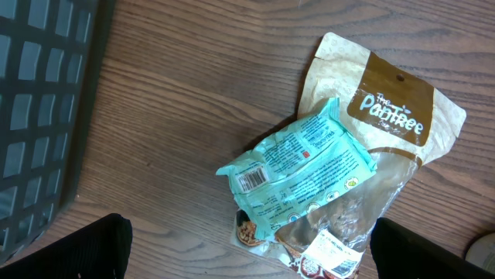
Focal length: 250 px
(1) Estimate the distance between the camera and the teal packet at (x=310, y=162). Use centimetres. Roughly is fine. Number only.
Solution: 21
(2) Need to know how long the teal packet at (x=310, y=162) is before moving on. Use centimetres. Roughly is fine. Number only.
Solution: 12
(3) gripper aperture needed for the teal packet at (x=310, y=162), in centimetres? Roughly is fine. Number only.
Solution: 7
